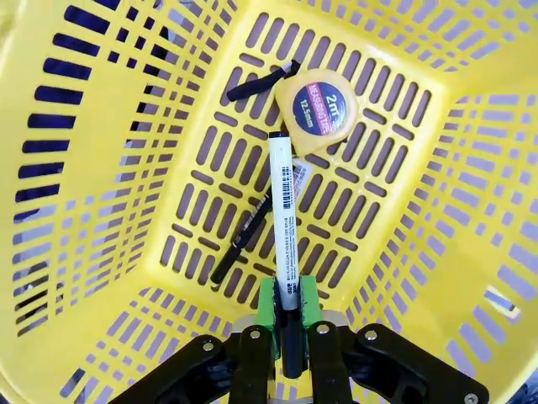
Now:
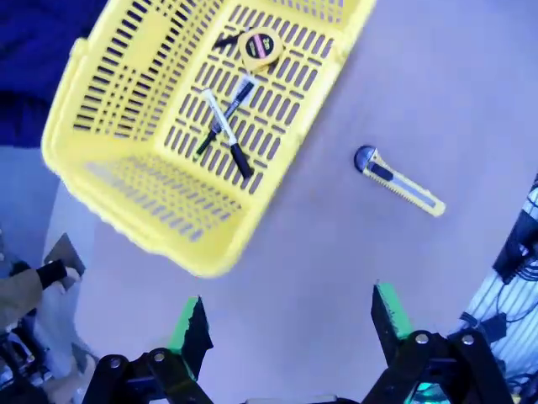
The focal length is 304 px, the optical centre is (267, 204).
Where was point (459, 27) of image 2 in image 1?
out of view
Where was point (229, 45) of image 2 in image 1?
[254, 96]
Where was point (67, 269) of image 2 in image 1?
hidden
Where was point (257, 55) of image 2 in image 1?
[317, 127]
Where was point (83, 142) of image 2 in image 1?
[43, 340]
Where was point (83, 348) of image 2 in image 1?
hidden
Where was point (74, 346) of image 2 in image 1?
hidden
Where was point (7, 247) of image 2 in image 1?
out of view
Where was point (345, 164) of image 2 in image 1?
hidden
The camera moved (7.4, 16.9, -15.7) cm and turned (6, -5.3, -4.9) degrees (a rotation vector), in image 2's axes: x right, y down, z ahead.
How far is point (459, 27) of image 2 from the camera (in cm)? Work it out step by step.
Match in image 1: out of view, so can't triangulate
Depth ≈ 33.5 cm
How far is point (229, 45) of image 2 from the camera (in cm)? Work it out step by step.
Match in image 1: (254, 96)
Lens distortion: too large to triangulate
Depth ≈ 40.1 cm
